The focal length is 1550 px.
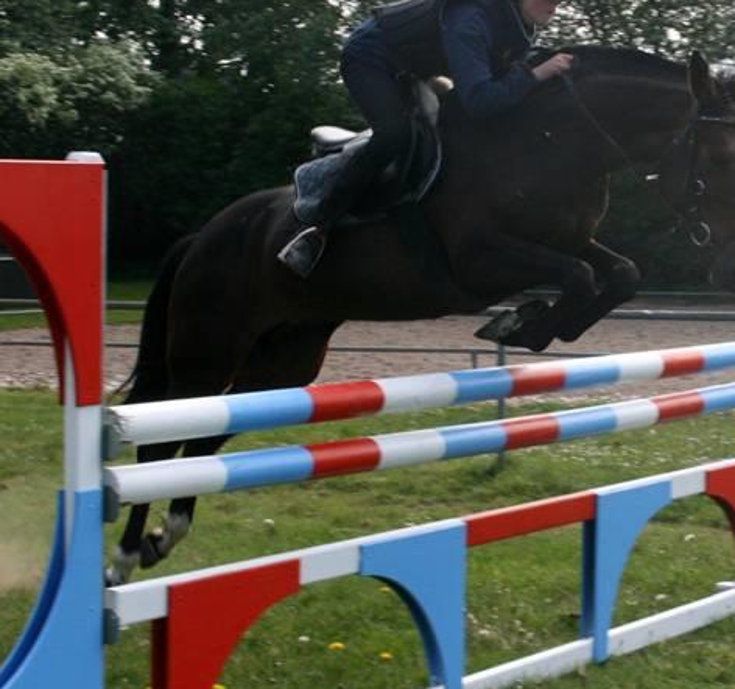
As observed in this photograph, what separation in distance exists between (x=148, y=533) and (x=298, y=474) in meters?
1.98

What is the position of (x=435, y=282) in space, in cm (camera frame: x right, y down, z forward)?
(22, -20, 509)

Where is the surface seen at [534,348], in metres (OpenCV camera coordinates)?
(0.52, 0.01, 4.79)

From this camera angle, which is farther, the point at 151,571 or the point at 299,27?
the point at 299,27

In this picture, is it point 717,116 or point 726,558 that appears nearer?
point 717,116

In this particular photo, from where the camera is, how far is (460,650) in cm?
440

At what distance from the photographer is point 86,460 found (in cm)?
334

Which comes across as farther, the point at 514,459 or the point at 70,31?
the point at 70,31

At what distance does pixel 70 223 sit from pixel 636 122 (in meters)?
2.28

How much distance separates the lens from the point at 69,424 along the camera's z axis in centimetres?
335

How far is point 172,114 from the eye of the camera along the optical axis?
26815 mm

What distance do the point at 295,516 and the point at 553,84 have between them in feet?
10.8

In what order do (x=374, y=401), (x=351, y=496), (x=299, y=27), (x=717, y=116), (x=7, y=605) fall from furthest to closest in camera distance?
(x=299, y=27), (x=351, y=496), (x=7, y=605), (x=717, y=116), (x=374, y=401)

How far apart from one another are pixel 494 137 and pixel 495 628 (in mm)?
1674

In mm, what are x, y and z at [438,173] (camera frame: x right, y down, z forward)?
(232, -558, 5061)

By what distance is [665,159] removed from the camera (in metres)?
4.94

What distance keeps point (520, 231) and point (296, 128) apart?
20.1m

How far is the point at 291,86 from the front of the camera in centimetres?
2479

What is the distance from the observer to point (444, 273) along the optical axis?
508 cm

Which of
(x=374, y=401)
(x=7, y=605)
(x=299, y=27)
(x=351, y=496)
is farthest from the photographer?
(x=299, y=27)

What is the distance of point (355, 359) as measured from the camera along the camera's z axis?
1495 centimetres

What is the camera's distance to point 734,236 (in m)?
4.75

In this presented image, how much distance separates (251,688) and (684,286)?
17469 millimetres
